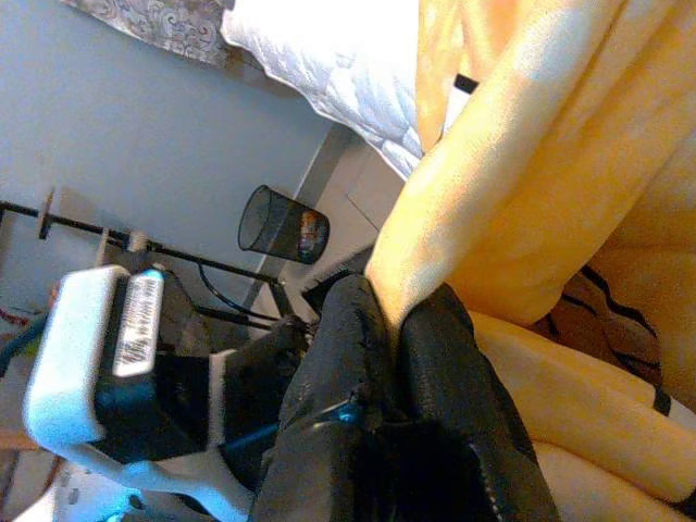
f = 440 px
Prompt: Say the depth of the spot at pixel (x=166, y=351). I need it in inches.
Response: I'd estimate 4.3 inches.

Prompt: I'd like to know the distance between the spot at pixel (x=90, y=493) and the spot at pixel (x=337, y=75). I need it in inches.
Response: The distance is about 18.6 inches.

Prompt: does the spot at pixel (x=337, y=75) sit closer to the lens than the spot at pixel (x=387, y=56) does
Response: no

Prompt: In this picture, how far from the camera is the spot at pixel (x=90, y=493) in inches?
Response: 5.9 inches or so.

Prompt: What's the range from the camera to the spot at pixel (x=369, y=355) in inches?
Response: Estimated at 2.5 inches.

